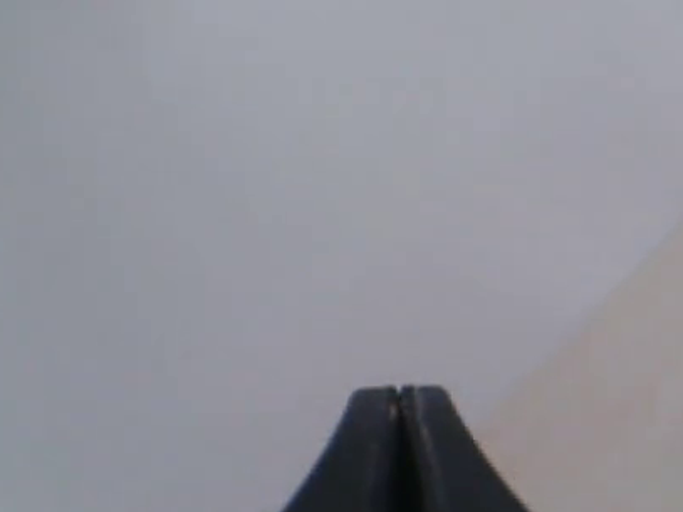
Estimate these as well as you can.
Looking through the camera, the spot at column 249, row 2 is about 53.1 centimeters away.
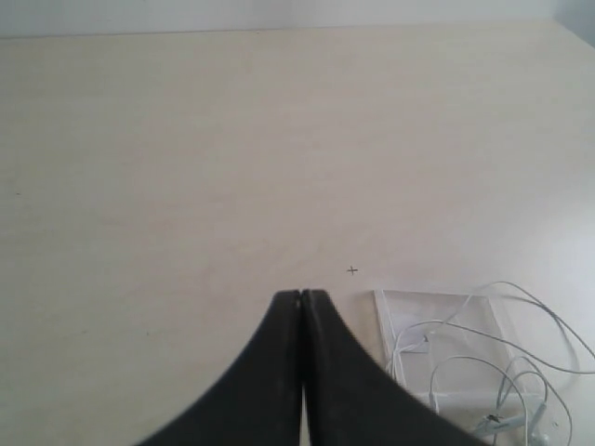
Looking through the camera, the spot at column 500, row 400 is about 34.3 centimeters away.
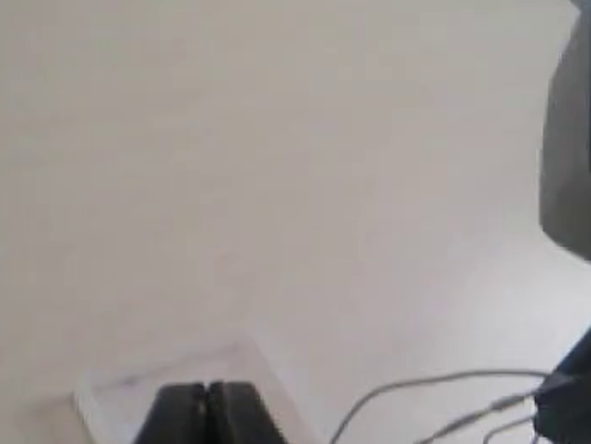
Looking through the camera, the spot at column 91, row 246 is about 45.5 centimeters away.
